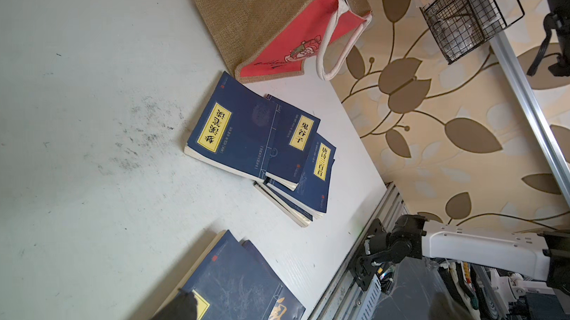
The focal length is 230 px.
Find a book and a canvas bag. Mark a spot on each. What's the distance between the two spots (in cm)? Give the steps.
Book: at (231, 138), depth ≈ 39.8 cm
Canvas bag: at (273, 12), depth ≈ 38.9 cm
Gap in the image plane ≈ 21.0 cm
Depth gap = 39.8 - 38.9 = 0.9 cm
Straight-line distance = √(gap in the image plane² + depth gap²) = √(21.0² + 0.9²) = 21.0 cm
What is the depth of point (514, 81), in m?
0.55
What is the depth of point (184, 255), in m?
0.31
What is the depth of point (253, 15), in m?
0.42
